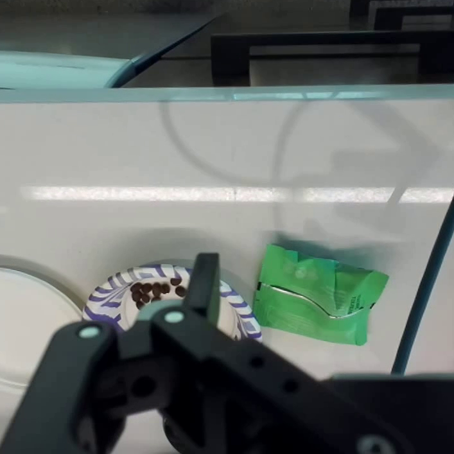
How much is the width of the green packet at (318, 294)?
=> 9.2cm
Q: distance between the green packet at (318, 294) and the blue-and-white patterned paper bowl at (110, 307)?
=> 17.4cm
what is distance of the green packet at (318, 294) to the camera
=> 37.1cm
